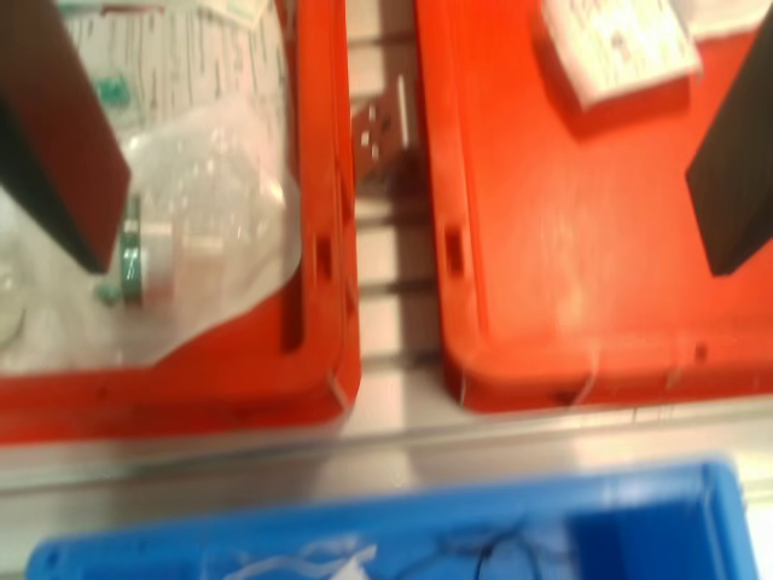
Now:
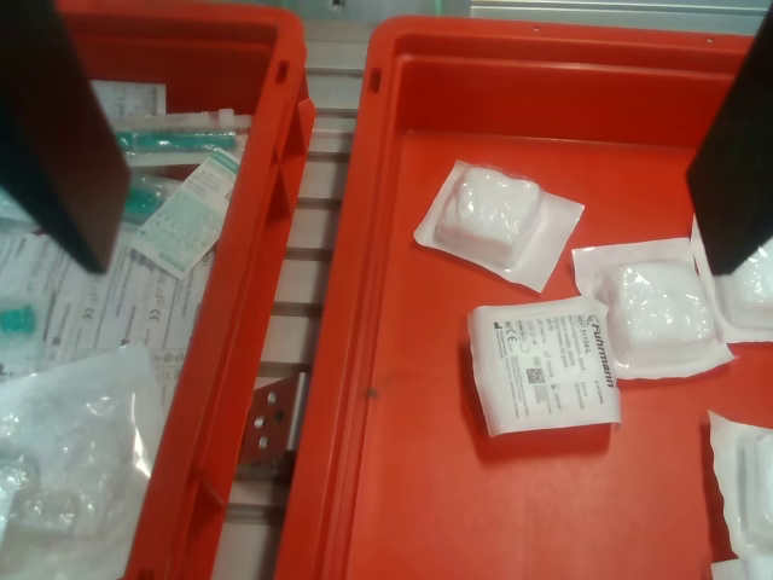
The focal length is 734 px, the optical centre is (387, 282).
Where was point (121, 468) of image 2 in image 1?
[251, 199]
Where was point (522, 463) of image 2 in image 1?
[613, 130]
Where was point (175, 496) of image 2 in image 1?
[328, 179]
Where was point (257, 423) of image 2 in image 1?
[364, 140]
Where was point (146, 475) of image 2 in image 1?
[277, 198]
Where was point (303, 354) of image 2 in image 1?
[385, 76]
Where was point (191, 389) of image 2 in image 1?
[313, 93]
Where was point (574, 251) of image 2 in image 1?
out of view
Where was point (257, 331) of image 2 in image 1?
[343, 57]
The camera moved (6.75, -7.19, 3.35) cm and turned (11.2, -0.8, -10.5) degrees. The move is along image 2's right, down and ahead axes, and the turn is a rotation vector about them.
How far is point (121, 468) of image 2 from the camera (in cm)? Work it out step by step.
In image 1: (251, 199)
Lens distortion: small
With the camera's turn undone = (251, 199) rotated by (-11.2, 0.8, 10.5) degrees = (267, 320)
Shift in y = 320 - 468 = -148 px
Pixels from centre = 320 - 282 = 38 px
Depth = (focal length × move down - pixels from centre × move ahead) / shift = (734 × (-7.19) - 38 × 3.35) / (-148) = (-5277.46 - 127.3) / (-148) = -5404.76 / (-148) = 36.5 cm
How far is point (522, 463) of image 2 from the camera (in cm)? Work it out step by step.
In image 1: (613, 130)
Lens distortion: small
With the camera's turn undone = (613, 130) rotated by (-11.2, 0.8, 10.5) degrees = (631, 318)
Shift in y = 318 - 463 = -145 px
Pixels from centre = 318 - 282 = 36 px
Depth = (focal length × move down - pixels from centre × move ahead) / shift = (734 × (-7.19) - 36 × 3.35) / (-145) = (-5277.46 - 120.6) / (-145) = -5398.06 / (-145) = 37.2 cm
